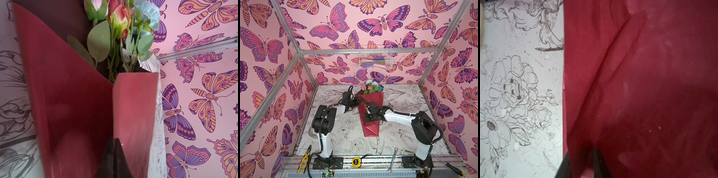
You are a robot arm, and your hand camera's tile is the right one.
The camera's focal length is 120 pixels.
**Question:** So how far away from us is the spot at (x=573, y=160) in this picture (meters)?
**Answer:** about 0.095 meters

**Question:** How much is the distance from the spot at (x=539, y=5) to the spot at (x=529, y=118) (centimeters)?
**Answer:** about 15.5 centimeters

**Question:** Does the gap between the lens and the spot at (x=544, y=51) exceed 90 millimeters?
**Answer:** yes

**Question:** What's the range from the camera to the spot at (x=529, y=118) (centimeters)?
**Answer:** about 16.9 centimeters

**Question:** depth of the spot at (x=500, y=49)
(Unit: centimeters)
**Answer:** about 17.9 centimeters

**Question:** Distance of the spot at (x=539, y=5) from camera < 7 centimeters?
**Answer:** no

